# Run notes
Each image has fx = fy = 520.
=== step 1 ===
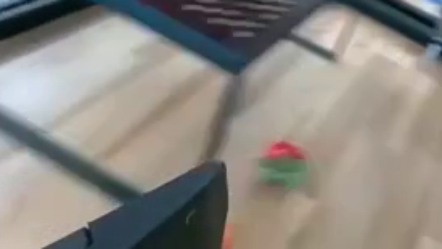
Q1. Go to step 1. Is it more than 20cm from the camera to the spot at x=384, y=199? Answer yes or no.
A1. Yes.

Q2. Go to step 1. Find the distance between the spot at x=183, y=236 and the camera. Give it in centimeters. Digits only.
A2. 9

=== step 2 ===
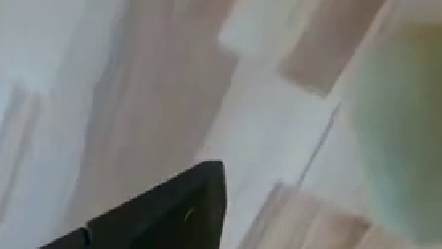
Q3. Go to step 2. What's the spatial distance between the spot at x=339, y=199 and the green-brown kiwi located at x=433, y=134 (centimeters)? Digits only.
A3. 7

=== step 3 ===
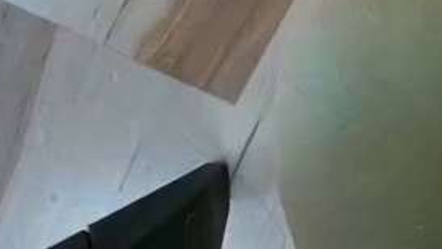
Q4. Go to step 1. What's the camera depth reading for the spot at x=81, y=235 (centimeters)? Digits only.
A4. 8

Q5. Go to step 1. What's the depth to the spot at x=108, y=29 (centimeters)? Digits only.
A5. 51

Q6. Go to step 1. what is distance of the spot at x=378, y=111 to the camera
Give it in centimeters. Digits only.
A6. 52

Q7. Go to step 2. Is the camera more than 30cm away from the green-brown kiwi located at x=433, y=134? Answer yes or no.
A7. No.

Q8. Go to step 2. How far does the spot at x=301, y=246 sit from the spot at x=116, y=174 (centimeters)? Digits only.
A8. 8

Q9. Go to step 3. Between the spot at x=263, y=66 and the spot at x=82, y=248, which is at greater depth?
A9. spot at x=263, y=66

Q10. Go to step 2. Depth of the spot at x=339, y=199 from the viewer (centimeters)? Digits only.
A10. 20

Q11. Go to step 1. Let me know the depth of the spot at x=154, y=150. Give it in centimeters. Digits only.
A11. 40

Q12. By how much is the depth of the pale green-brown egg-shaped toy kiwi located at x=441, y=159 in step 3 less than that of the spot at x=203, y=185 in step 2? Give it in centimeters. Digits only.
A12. 3

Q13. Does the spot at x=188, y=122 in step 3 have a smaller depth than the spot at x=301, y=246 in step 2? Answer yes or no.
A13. Yes.

